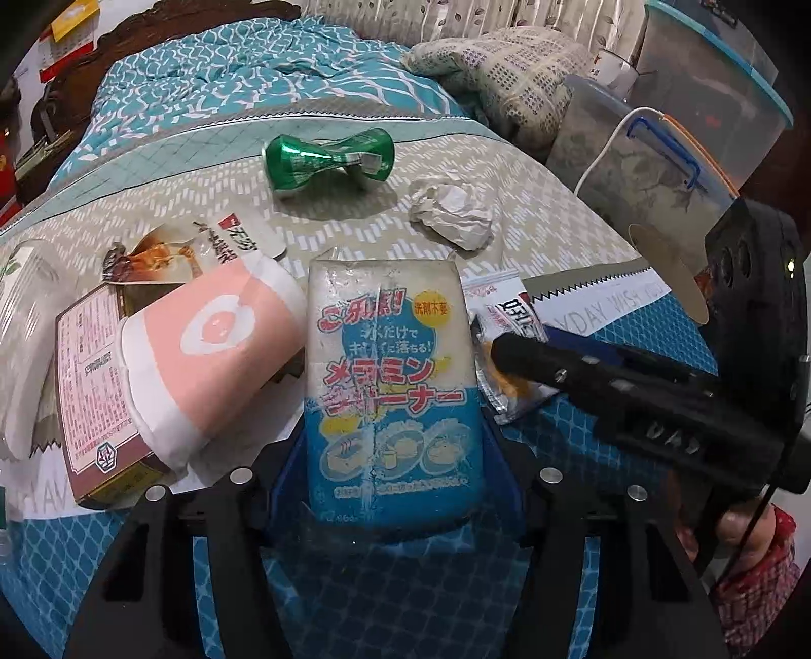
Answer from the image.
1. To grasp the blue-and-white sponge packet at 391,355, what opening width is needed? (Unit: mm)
About 59mm.
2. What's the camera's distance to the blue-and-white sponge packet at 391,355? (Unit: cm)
About 10.4cm.
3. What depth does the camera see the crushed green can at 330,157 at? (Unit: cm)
About 19.1cm.
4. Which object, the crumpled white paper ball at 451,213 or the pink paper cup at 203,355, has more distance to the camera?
The crumpled white paper ball.
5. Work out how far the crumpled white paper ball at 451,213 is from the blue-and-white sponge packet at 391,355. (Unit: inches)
About 5.9in.
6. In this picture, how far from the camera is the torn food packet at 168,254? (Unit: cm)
About 15.5cm.
